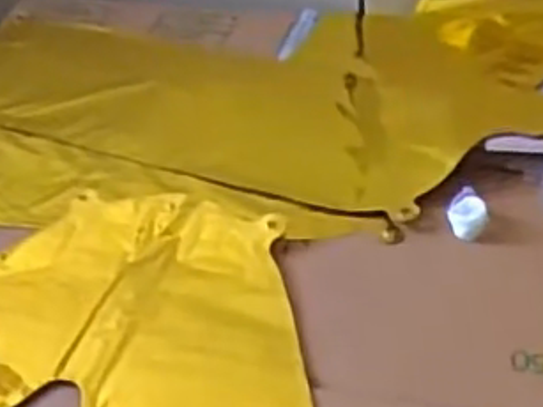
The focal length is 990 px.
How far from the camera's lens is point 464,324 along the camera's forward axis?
0.465 metres

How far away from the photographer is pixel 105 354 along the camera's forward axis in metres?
0.466

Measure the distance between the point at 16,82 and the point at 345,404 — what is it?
0.359 m

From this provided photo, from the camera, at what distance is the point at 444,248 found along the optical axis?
50.5 cm

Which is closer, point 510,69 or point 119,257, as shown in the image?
point 119,257

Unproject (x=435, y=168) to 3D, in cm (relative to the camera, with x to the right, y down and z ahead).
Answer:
(9.0, -1.9, 54.6)

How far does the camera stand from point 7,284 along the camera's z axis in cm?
51.3

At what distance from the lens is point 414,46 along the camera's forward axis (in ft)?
2.173

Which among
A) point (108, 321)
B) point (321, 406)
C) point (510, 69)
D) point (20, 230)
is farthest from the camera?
point (510, 69)

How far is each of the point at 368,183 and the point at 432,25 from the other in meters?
0.182

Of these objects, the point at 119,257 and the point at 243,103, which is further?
the point at 243,103

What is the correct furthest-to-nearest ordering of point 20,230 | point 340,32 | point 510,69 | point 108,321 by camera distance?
point 340,32 > point 510,69 > point 20,230 > point 108,321

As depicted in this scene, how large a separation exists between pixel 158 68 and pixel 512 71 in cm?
23.4

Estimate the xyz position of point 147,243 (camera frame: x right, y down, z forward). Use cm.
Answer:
(-6.5, 2.1, 52.1)

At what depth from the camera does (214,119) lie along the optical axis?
613mm

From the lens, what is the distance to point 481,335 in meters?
0.459

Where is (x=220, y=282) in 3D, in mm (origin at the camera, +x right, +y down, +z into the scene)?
(-26, 39, 494)

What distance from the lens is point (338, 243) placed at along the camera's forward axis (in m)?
0.518

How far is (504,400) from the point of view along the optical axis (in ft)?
1.410

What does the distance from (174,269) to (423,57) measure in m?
0.244

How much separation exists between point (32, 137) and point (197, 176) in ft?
0.405

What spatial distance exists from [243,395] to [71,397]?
3.07 inches

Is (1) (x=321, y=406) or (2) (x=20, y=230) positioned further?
(2) (x=20, y=230)
